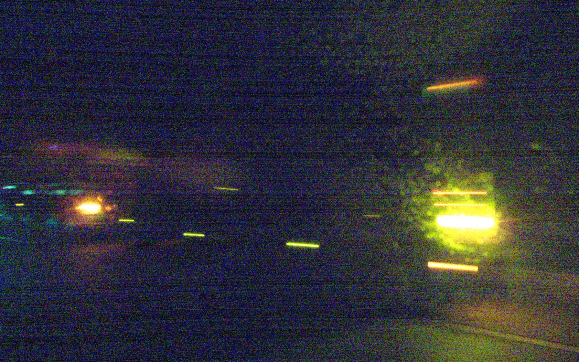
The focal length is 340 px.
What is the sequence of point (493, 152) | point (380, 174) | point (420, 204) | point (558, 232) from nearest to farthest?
point (493, 152) → point (380, 174) → point (420, 204) → point (558, 232)

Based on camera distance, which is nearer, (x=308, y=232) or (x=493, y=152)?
(x=493, y=152)

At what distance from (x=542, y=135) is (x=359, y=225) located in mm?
11722

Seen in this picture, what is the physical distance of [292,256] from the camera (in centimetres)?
840

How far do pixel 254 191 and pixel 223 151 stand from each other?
1102mm

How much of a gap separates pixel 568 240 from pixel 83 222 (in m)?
15.2

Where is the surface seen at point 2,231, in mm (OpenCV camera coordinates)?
(-11508, 1939, 13959)

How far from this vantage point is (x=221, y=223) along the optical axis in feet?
23.8

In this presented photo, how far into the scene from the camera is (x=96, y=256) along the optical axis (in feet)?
27.4

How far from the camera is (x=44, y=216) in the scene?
41.3ft

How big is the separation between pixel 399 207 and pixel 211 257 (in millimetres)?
5036

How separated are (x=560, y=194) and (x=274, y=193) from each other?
10.5 metres

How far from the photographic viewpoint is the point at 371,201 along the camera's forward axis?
5.17 meters

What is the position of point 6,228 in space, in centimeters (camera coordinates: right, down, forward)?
(-1220, 197, 1498)

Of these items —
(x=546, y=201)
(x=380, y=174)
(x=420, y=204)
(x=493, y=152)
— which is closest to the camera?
(x=493, y=152)

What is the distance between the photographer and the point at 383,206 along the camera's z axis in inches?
195

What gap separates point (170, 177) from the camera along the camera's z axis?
8.67 m

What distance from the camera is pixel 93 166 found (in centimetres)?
1030

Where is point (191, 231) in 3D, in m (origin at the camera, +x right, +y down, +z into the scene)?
(-2.23, 1.11, 7.71)

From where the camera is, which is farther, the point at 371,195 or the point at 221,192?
the point at 221,192

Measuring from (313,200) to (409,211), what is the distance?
65.9 inches

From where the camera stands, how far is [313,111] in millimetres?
5902

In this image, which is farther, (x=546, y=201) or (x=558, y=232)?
(x=546, y=201)
